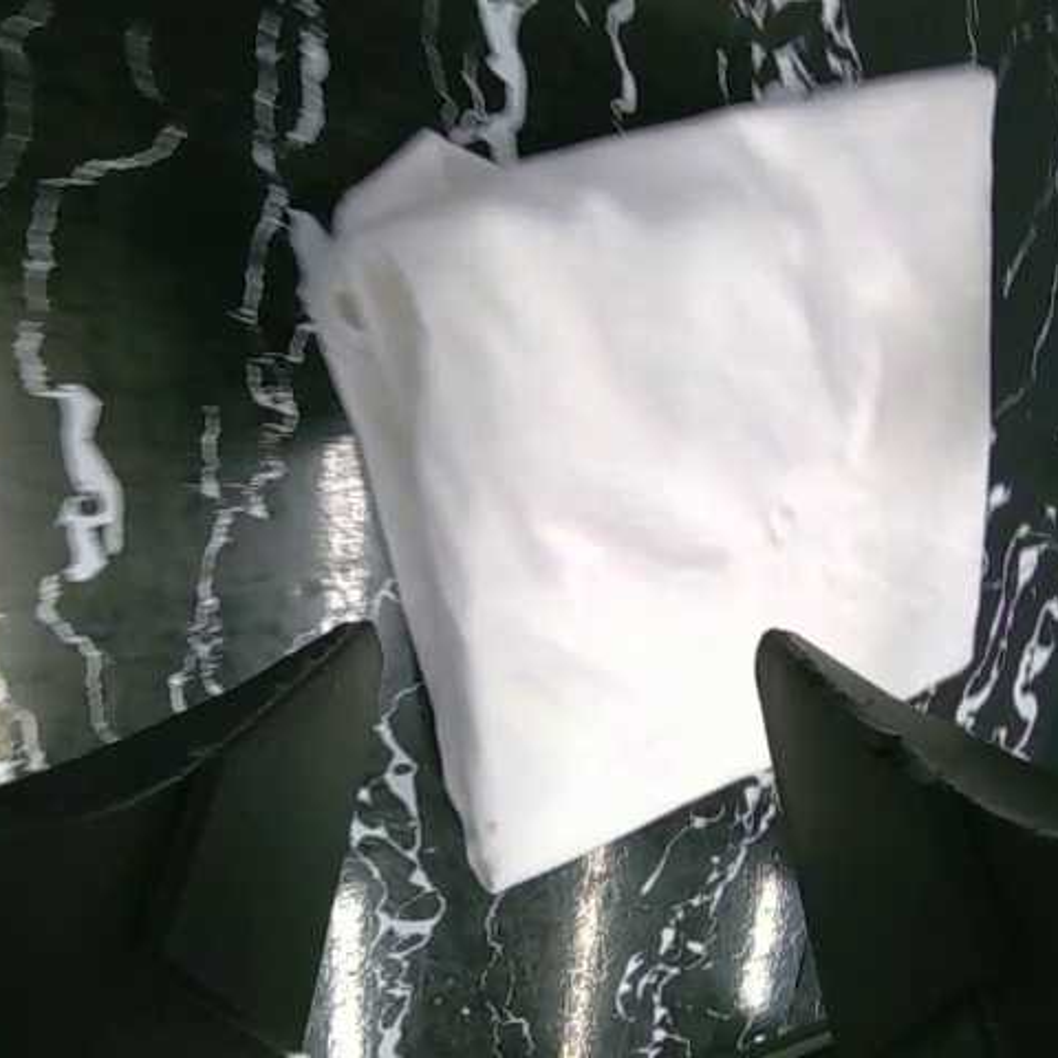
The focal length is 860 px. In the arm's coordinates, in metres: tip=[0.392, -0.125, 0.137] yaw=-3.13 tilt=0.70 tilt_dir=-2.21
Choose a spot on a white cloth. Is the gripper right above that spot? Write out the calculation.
White cloth: at (660, 373)
Going straight down, the gripper lands at: (401, 500)
Error right in the image ≈ 0.074 m
Error up in the image ≈ 0.032 m
Image right, in the arm's axes = (cos(yaw), sin(yaw)) = (cos(-3.13), sin(-3.13)) = (-1.000, -0.012)
Image up, in the arm's axes = (-sin(yaw), cos(yaw)) = (0.012, -1.000)
Move = error right × image right + error up × image up = 0.074 × (-1.000, -0.012) + 0.032 × (0.012, -1.000) = (-0.074, -0.033) m
Goal = tip + move = (0.392, -0.125) + (-0.074, -0.033) = (0.318, -0.158) m
Length of the move = √((-0.074)² + (-0.033)²) = 0.081 m
Lined up (within 0.02 m)? 0.081 ≥ 0.02, so no
